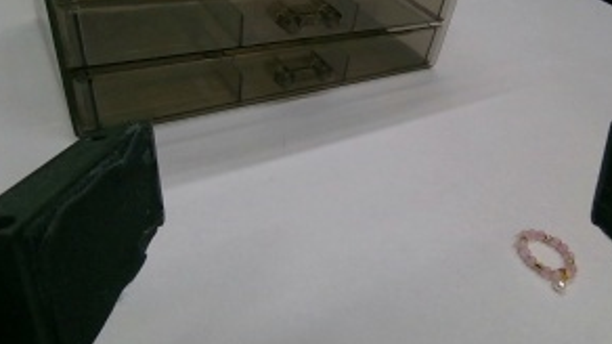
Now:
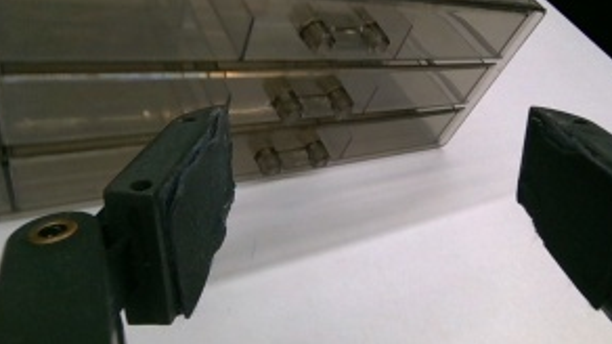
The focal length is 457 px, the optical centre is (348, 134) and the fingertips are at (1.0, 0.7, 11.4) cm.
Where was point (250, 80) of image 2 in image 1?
[254, 2]
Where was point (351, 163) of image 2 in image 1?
[355, 83]
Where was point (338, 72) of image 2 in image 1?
out of view
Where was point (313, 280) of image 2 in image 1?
[334, 161]
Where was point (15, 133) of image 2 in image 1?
[95, 54]
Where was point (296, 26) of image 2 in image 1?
out of view
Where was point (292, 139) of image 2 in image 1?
[299, 59]
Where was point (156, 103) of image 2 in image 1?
[189, 23]
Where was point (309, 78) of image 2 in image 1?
out of view
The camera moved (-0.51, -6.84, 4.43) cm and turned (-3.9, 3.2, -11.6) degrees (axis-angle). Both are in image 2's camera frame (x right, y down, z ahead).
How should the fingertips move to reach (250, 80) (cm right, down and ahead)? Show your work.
Match in image 1: (254, 2)
Lens distortion: small
Corrected for the turn = (254, 2) rotated by (3.9, -3.2, 11.6) degrees = (258, -54)
Parallax in y = -54 − 80 = -134 px
Pixels from centre = -54 − 134 = -188 px
Depth = (focal length × move down − pixels from centre × move ahead) ÷ parallax = (457 × (-6.84) − (-188) × 4.43) ÷ (-134) = (-3125.88 − (-832.84)) ÷ (-134) = -2293.04 ÷ (-134) = 17.1 cm
Right of the camera = (x − centre x) × depth ÷ focal length = (250 − 348) × 17.1 ÷ 457 = -3.7 cm
Down from the camera = (y − centre y) × depth ÷ focal length = (80 − 134) × 17.1 ÷ 457 = -2.0 cm
Offset = (right, down, depth) − fingertips = (-3.7, -2.0, 17.1) − (1.0, 0.7, 11.4) = (-4.7, -2.7, 5.7) cm
Between the fingers? no
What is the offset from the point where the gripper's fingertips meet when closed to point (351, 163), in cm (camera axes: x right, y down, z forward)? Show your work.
Match in image 1: (355, 83)
Lens distortion: small
Corrected for the turn = (355, 83) rotated by (3.9, -3.2, 11.6) degrees = (343, 51)
Parallax in y = 51 − 163 = -112 px
Pixels from centre = 51 − 134 = -83 px
Depth = (focal length × move down − pixels from centre × move ahead) ÷ parallax = (457 × (-6.84) − (-83) × 4.43) ÷ (-112) = (-3125.88 − (-367.69)) ÷ (-112) = -2758.19 ÷ (-112) = 24.6 cm
Right of the camera = (x − centre x) × depth ÷ focal length = (351 − 348) × 24.6 ÷ 457 = 0.2 cm
Down from the camera = (y − centre y) × depth ÷ focal length = (163 − 134) × 24.6 ÷ 457 = 1.6 cm
Offset = (right, down, depth) − fingertips = (0.2, 1.6, 24.6) − (1.0, 0.7, 11.4) = (-0.8, 0.9, 13.2) cm
Between the fingers? no
